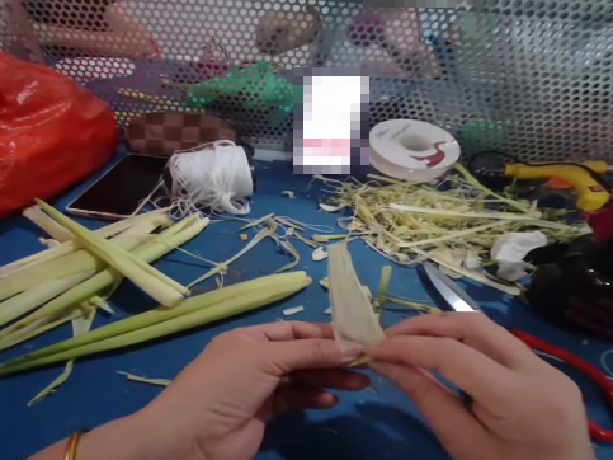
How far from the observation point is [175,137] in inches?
19.98

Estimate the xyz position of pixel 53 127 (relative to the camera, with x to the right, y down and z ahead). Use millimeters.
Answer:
(-255, -137, 379)

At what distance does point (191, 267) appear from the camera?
1.190 ft

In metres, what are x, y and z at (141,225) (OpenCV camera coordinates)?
(-0.166, -0.006, 0.380)

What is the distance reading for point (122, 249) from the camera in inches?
12.96

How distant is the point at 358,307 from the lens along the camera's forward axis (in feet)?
0.738

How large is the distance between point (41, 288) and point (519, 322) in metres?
0.400

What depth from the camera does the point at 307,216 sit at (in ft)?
1.508

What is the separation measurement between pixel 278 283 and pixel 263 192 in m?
0.201

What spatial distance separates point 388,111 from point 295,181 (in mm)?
178

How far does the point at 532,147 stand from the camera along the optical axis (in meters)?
0.545

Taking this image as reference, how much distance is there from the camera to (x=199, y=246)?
1.276ft

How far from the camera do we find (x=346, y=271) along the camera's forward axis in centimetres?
23.2

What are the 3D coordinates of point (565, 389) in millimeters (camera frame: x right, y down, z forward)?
(108, 90, 174)

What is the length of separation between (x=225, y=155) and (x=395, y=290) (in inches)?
9.97

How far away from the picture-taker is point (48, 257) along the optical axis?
1.054 feet

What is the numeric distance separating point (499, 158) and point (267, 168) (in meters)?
0.310
